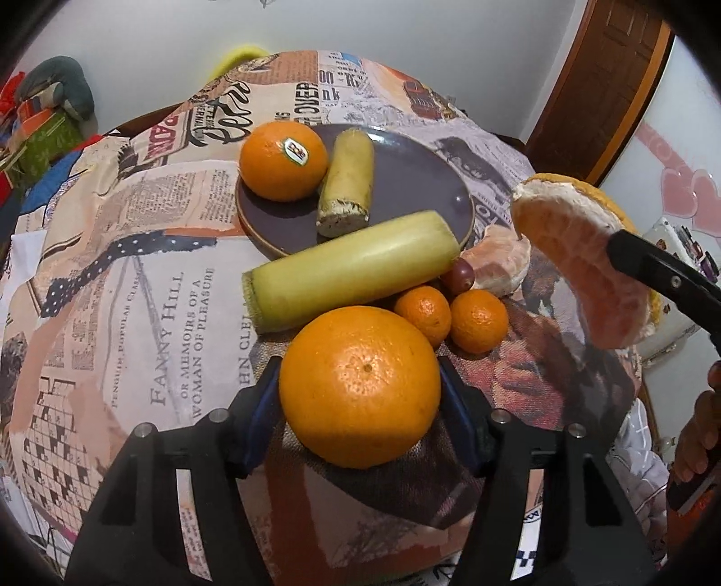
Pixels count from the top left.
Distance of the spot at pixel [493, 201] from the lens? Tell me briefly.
24.7cm, roughly.
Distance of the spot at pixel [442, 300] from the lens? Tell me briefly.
13.8cm, roughly.
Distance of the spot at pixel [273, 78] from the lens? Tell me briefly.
40.1cm, roughly.
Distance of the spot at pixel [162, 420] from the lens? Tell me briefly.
9.9cm, roughly.
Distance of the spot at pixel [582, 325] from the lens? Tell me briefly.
17.7cm, roughly.
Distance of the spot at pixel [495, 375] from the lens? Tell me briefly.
14.2cm, roughly.
